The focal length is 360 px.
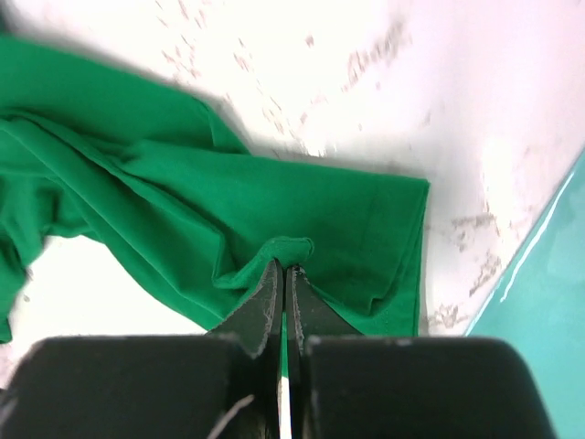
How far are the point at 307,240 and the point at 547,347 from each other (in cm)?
13.1

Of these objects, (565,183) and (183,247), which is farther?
(183,247)

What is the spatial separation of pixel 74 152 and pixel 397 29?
0.206 metres

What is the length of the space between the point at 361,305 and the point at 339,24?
0.464ft

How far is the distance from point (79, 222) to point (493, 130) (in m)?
0.291

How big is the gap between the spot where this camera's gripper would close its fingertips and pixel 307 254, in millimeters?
12

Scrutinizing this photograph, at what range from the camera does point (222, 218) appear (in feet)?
0.691

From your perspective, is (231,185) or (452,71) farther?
(231,185)

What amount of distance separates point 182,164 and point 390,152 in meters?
0.117

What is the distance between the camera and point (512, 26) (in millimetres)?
143

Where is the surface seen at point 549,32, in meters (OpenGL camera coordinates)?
(0.102, 0.074, -0.139)

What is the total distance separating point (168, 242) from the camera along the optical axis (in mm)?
224

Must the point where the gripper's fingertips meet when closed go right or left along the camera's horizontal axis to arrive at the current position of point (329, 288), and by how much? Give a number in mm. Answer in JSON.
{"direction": "right", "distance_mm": 23}

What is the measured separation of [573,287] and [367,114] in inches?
4.86

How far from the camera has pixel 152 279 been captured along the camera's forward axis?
23.7 centimetres

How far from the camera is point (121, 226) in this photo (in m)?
0.222

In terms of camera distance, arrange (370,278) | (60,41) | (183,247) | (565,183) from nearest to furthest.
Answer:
(565,183) < (370,278) < (183,247) < (60,41)

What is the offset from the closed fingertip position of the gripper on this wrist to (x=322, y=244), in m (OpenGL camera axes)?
(0.019, 0.008, -0.045)

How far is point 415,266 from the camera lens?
0.600 feet

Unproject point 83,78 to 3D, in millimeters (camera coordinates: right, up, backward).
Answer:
(-136, 93, -231)

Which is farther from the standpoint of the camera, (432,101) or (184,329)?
(184,329)

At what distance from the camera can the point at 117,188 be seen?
0.748 ft

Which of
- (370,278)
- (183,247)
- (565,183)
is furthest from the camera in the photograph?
(183,247)

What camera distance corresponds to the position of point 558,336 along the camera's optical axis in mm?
169

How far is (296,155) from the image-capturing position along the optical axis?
0.649 feet

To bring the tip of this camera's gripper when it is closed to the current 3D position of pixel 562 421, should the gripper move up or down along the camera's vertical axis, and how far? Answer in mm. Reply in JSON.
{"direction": "down", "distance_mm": 81}

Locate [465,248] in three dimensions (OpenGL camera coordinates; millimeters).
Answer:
(86, -14, -175)
